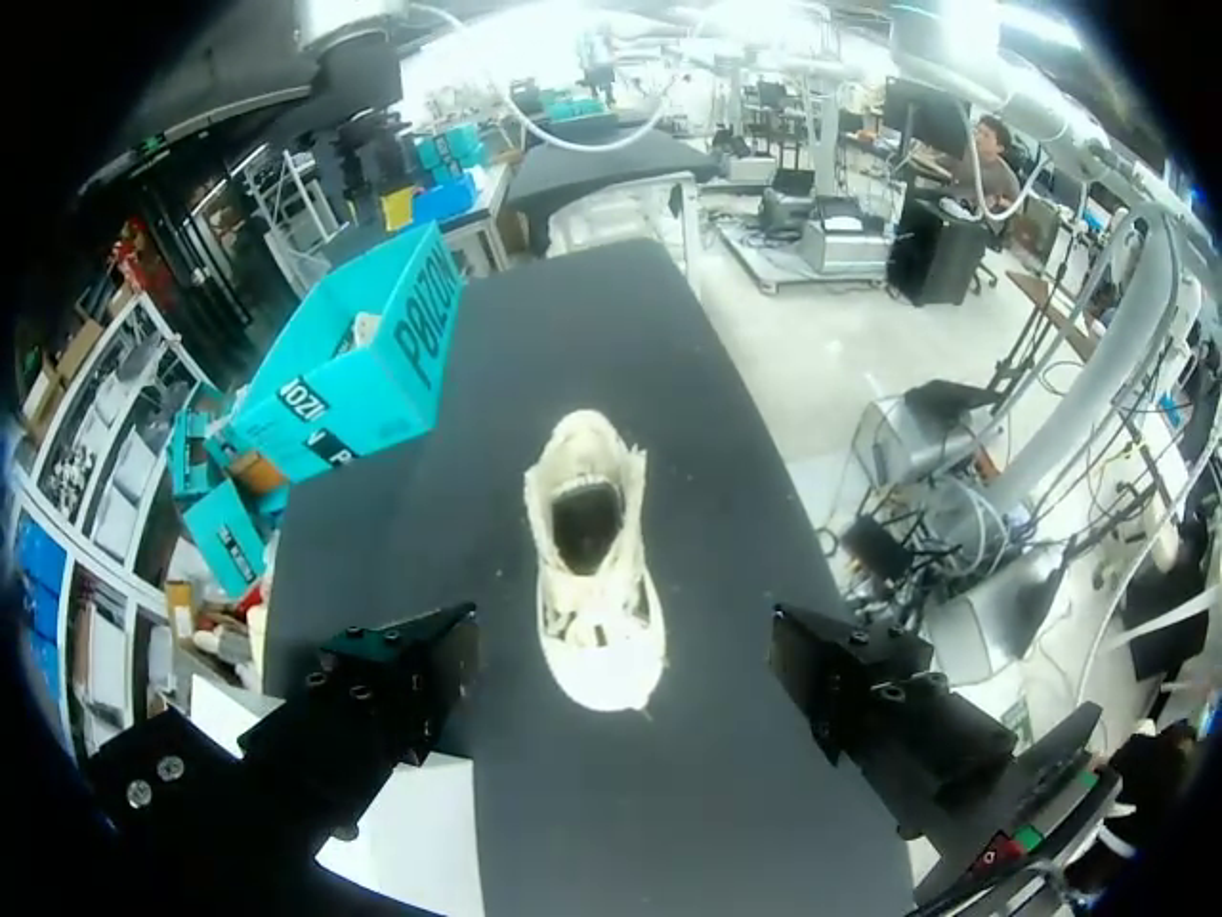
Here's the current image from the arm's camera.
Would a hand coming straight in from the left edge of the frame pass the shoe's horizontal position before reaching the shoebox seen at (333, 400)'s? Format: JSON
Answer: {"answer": "no"}
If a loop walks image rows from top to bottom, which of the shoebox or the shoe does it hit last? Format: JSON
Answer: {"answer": "the shoe"}
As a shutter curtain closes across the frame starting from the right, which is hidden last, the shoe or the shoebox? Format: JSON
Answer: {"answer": "the shoebox"}
